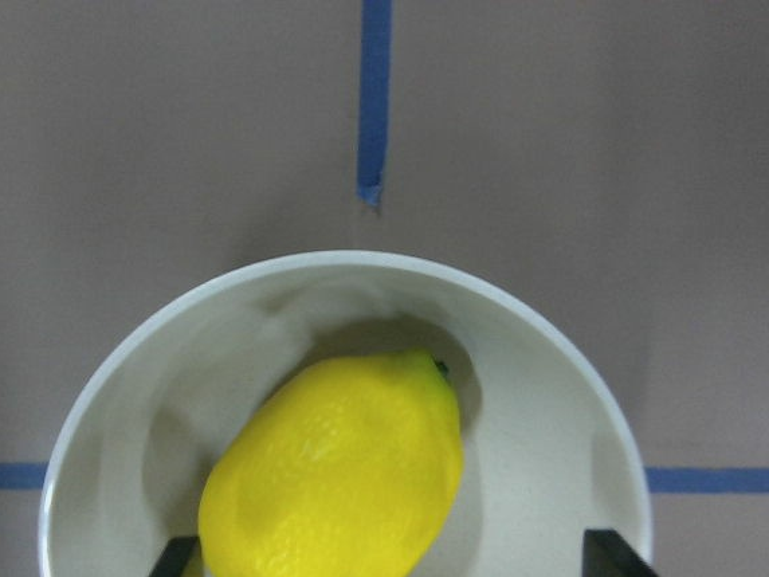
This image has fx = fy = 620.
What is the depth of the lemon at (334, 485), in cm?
17.1
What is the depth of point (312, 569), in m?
0.15
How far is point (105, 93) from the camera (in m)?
0.21
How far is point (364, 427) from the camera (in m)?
0.17
